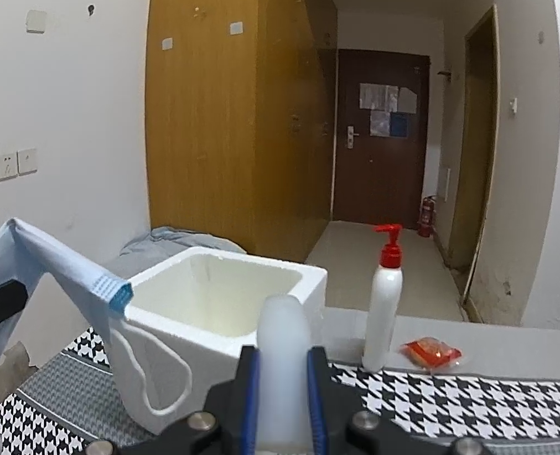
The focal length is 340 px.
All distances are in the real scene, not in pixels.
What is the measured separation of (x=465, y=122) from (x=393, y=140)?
124.9 centimetres

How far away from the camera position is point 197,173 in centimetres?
157.1

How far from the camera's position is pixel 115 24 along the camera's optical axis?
3.994 ft

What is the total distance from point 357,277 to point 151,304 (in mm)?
2321

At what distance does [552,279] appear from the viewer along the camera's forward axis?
1095 mm

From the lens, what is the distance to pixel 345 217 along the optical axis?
4.011m

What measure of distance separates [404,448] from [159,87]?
1.738 metres

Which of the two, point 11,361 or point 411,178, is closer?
point 11,361

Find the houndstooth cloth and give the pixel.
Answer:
(476, 412)

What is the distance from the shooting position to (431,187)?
11.904 ft

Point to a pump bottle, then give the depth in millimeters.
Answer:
(383, 301), 398 millimeters

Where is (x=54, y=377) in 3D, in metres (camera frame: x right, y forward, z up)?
(-0.330, 0.376, -0.205)

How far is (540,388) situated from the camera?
1.138 feet

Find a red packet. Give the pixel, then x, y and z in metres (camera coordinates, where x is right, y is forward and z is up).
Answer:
(430, 352), at (0.216, 0.426, -0.174)

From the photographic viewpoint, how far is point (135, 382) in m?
0.281

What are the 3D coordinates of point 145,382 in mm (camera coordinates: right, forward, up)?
(-126, 273, -140)

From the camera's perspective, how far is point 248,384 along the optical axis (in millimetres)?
87

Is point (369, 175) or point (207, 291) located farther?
point (369, 175)

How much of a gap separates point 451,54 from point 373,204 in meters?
1.966

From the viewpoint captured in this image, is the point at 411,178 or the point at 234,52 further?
the point at 411,178
